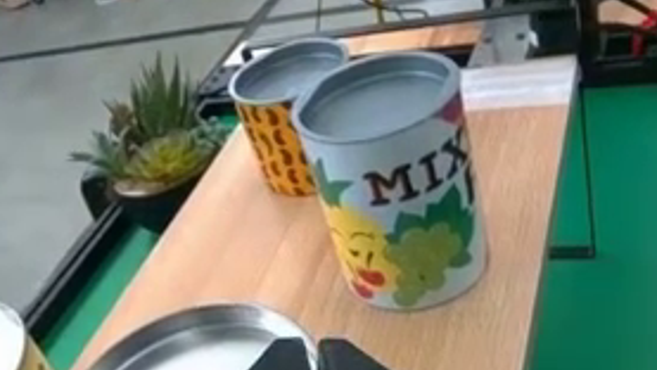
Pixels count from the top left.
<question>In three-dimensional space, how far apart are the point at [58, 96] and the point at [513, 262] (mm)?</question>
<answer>3094</answer>
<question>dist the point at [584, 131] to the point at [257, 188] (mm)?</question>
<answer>318</answer>
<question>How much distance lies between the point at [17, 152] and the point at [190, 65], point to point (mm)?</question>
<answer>751</answer>
